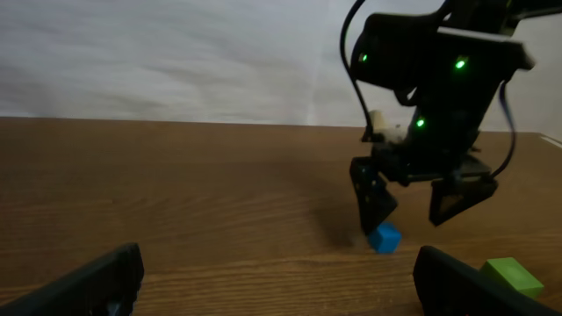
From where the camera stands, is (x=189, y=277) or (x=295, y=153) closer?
(x=189, y=277)

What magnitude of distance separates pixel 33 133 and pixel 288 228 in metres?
0.473

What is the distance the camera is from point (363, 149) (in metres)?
0.609

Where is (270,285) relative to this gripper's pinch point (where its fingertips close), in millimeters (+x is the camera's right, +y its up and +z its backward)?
(-4, -95, -194)

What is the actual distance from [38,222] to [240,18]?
17.82 inches

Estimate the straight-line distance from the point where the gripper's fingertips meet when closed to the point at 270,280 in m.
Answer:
0.220

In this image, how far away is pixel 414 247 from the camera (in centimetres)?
36.8

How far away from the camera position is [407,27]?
0.783ft

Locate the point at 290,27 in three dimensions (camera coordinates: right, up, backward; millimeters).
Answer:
(31, 262, -567)

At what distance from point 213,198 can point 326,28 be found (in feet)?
1.370

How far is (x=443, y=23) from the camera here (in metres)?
0.228

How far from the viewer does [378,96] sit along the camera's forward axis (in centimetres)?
69.0

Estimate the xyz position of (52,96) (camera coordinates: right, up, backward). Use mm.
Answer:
(-421, 117, -533)

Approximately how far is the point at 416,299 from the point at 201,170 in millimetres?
339

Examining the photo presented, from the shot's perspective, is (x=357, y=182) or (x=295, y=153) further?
(x=295, y=153)

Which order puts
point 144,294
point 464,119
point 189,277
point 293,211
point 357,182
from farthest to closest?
point 293,211 > point 357,182 > point 189,277 > point 144,294 > point 464,119

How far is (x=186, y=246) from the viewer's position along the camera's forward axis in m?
0.321

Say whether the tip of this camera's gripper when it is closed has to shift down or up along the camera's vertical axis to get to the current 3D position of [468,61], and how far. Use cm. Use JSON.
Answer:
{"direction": "up", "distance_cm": 11.1}

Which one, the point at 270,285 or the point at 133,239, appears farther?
the point at 133,239

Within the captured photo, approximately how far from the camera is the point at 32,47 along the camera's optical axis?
488 millimetres

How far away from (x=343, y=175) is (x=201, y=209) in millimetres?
256

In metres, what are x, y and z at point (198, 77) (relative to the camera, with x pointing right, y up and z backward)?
(-0.156, 0.165, -0.578)

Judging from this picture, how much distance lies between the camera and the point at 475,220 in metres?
0.439

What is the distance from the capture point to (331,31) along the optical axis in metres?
0.588

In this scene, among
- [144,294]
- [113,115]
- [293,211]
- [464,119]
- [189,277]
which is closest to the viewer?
[464,119]

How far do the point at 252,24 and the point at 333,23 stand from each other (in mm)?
167

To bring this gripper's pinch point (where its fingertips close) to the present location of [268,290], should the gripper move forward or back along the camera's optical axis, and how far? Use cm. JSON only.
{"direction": "forward", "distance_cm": 19.0}
